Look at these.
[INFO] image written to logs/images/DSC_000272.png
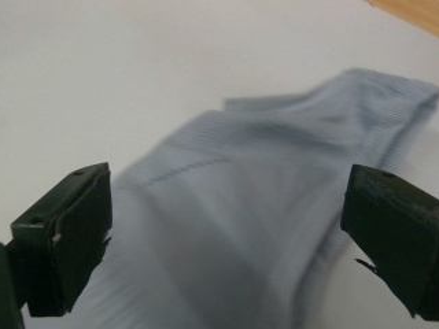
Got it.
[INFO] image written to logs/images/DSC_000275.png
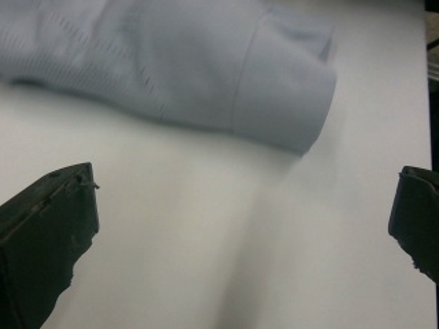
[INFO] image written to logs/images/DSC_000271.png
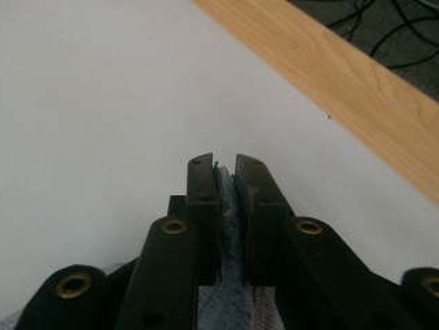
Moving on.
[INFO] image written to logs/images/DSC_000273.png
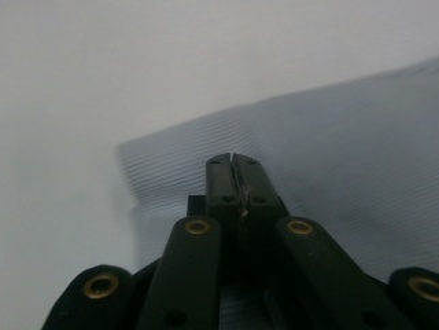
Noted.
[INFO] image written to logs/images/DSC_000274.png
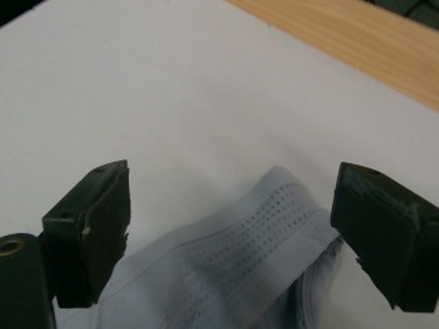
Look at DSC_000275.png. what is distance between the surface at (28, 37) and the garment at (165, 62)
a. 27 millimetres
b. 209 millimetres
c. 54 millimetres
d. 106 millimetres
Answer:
d. 106 millimetres
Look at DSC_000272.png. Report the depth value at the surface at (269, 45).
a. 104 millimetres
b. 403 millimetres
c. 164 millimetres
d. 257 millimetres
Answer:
d. 257 millimetres
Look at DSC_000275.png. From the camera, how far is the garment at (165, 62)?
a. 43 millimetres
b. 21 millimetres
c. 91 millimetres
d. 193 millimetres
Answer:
d. 193 millimetres
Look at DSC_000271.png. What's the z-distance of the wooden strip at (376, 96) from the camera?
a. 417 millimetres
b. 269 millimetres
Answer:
b. 269 millimetres
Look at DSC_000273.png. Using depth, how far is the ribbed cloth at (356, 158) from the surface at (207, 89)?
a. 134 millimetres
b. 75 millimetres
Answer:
b. 75 millimetres
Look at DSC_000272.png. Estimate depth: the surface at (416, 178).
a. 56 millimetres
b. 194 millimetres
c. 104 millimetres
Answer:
b. 194 millimetres
